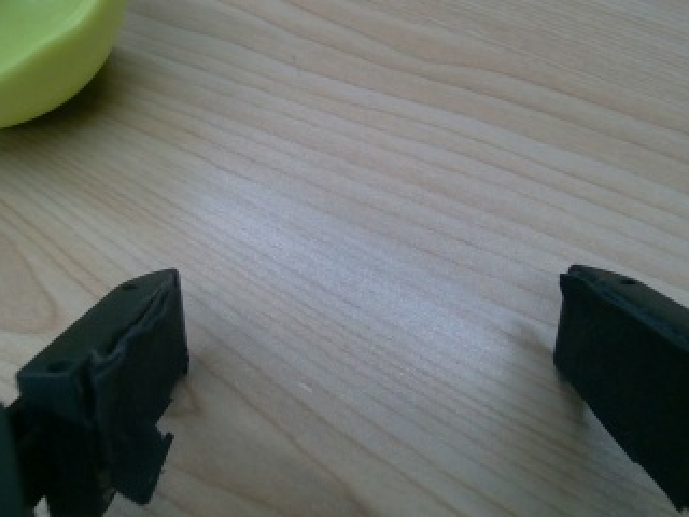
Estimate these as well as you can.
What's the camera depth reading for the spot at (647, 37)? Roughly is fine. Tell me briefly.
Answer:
The distance from the camera to the spot at (647, 37) is 16 centimetres.
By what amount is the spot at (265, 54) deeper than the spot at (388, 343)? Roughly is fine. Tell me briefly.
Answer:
The depth of the spot at (265, 54) exceeds that of the spot at (388, 343) by 4 centimetres.
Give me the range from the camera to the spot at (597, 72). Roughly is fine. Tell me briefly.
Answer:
The depth of the spot at (597, 72) is 15 centimetres.
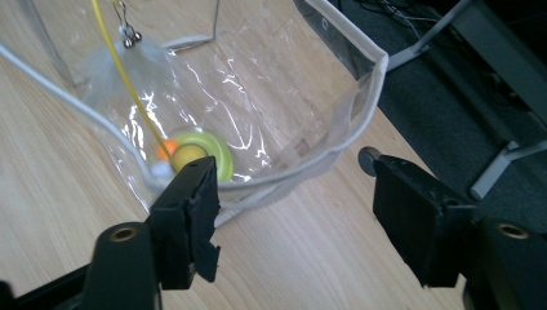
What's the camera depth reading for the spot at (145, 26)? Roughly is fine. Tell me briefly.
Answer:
The distance from the camera to the spot at (145, 26) is 39 centimetres.
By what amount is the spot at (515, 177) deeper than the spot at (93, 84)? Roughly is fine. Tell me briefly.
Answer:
The depth of the spot at (515, 177) exceeds that of the spot at (93, 84) by 110 centimetres.
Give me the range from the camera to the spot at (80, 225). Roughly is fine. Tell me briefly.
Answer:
The depth of the spot at (80, 225) is 29 centimetres.
